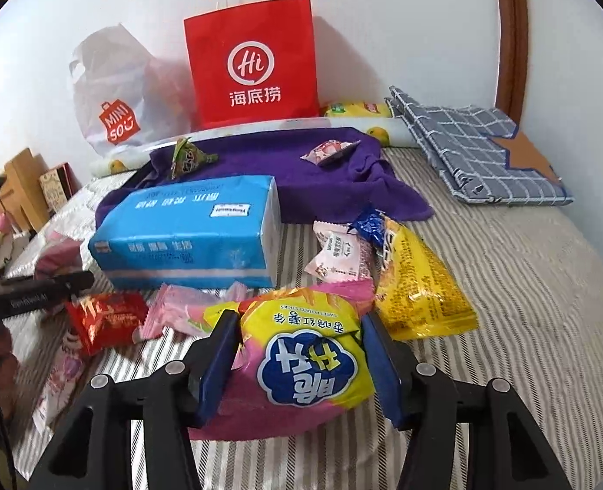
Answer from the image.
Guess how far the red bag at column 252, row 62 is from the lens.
It's roughly 38.1 centimeters from the lens.
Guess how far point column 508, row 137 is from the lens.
It's roughly 35.9 centimeters from the lens.
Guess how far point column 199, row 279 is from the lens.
It's roughly 19.1 centimeters from the lens.
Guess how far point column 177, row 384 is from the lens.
It's roughly 6.4 centimeters from the lens.
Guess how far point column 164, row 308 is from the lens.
It's roughly 15.8 centimeters from the lens.
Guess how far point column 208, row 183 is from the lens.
It's roughly 21.2 centimeters from the lens.
